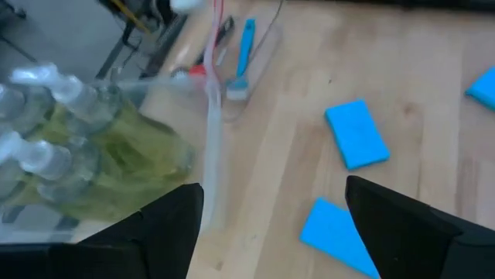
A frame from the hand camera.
Would moving the gripper 10 centimeters in its pointing direction leave it still before the blue sponge at pixel (361, 146)? (yes/no)
yes

Distance the end effector must still advance to draw level with the blue brush at pixel (237, 85) (cm)? Digits only.
34.0

How far does the blue brush at pixel (237, 85) sit to either side of the jaws (cm)? Digits only. Positive means right.
-3.1

